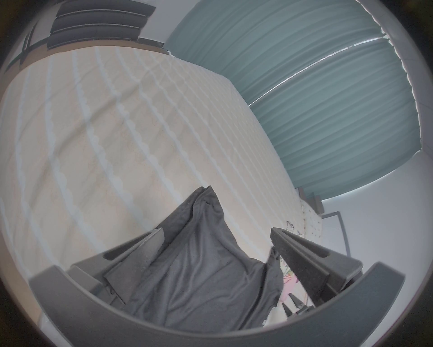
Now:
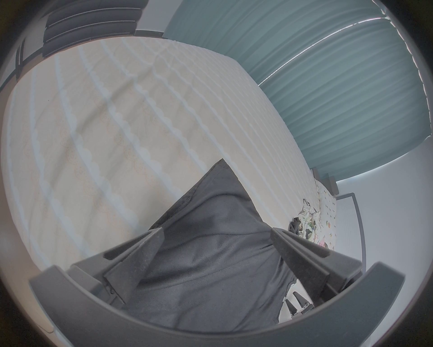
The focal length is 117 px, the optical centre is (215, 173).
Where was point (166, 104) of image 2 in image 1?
[147, 128]
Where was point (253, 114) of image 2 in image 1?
[239, 137]
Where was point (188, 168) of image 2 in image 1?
[161, 199]
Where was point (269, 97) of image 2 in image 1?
[258, 118]
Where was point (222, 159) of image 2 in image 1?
[200, 187]
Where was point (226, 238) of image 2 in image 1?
[197, 270]
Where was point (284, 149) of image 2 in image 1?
[269, 171]
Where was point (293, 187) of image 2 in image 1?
[276, 210]
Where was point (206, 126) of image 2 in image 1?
[186, 152]
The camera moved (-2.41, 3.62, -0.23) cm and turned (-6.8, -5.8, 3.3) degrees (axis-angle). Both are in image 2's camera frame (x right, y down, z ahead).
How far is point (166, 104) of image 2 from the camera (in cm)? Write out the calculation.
In image 1: (147, 128)
Lens distortion: too large to triangulate
Depth ~ 22.2 cm
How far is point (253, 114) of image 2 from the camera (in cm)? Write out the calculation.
In image 1: (239, 137)
Lens distortion: too large to triangulate
Depth ~ 49.4 cm
